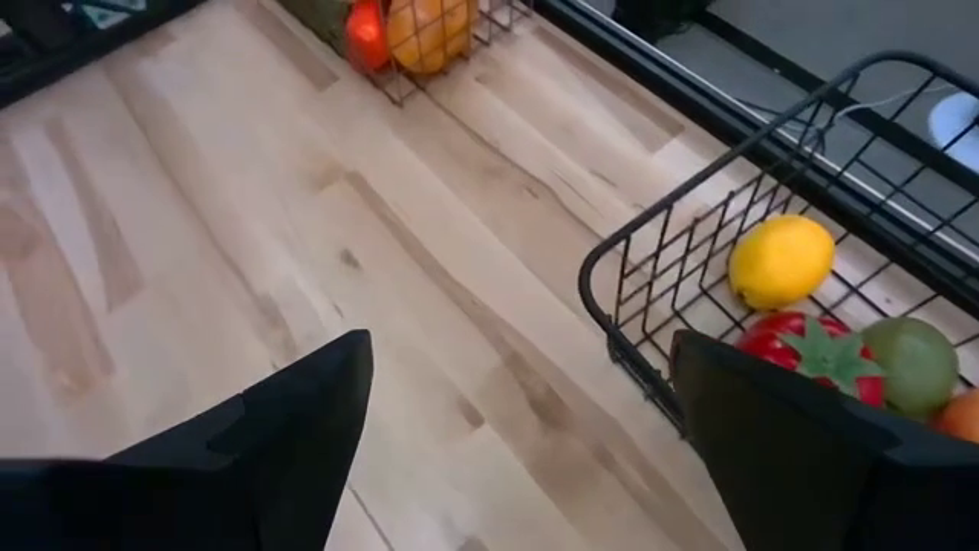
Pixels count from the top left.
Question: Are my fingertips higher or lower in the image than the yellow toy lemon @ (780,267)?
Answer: Lower.

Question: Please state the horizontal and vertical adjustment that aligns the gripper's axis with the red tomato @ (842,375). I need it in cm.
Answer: 15.8 centimetres right, 7.2 centimetres down.

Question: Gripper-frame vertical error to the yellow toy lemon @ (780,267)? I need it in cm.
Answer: 4.1 centimetres down.

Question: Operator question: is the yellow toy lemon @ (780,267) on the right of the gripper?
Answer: Yes.

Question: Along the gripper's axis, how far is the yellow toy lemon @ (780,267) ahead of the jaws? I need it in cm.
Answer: Approximately 17.3 centimetres.

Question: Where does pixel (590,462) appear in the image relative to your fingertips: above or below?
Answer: Below.

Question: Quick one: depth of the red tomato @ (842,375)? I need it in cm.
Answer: Approximately 23.4 centimetres.

